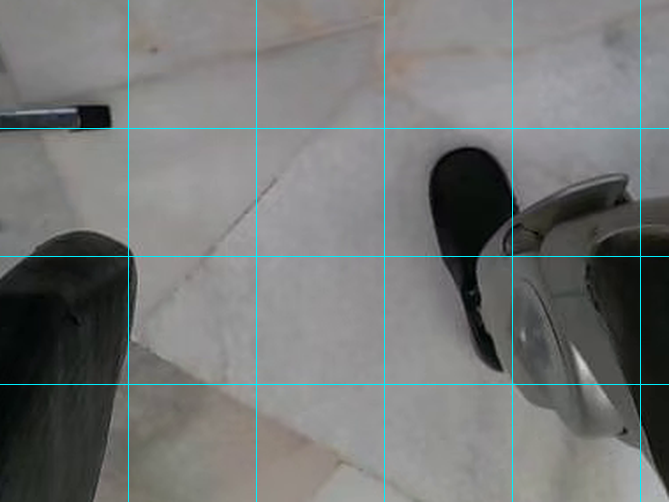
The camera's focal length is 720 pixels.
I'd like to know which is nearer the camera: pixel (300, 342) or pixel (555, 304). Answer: That would be pixel (555, 304).
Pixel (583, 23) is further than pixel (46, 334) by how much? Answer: by 53.1 centimetres
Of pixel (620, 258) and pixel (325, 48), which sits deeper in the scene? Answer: Pixel (325, 48) is further away.
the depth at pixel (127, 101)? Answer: Pixel (127, 101) sits about 65.3 centimetres away.
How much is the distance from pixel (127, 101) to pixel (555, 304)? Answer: Estimated: 50.1 centimetres.
